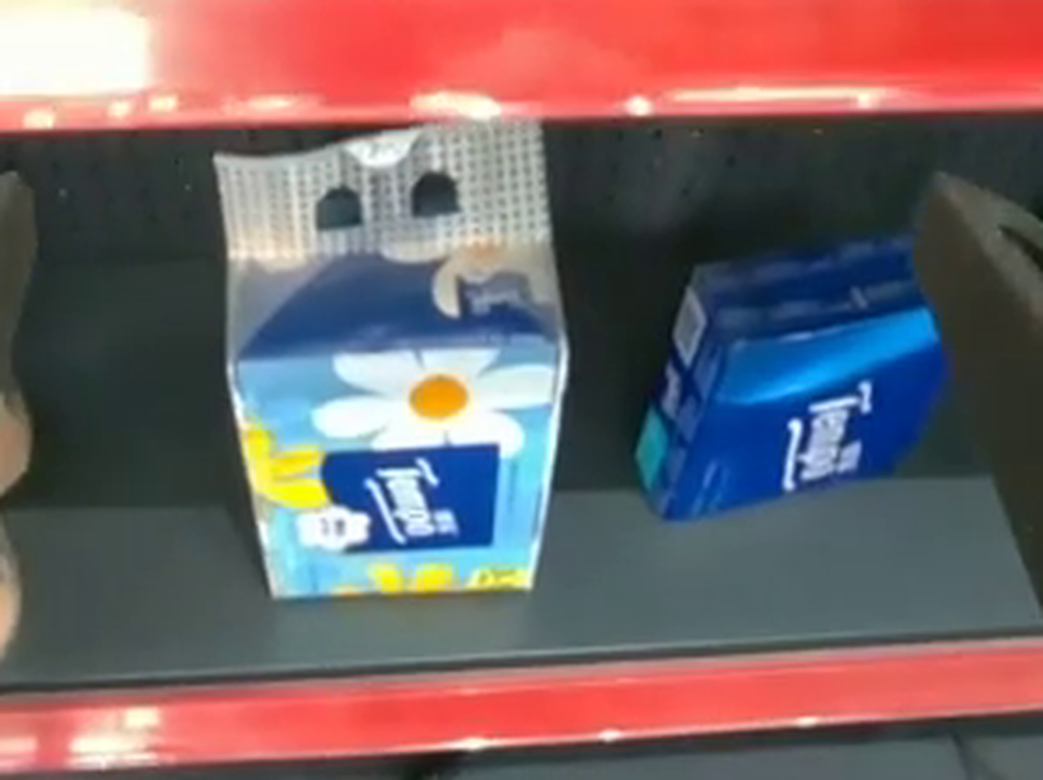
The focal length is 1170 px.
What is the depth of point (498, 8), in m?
0.26
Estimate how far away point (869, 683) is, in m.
0.58
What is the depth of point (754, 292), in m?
0.53
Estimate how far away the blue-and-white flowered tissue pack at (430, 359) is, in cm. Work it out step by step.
Actual size ≈ 13.1 cm
Edge pixels: (229, 370), (565, 352)
Apparent size = √((565 - 229)² + (370 - 352)²) = 336 px
Depth = focal length · actual size / apparent size = 1170 · 13.1 / 336 = 45.6 cm
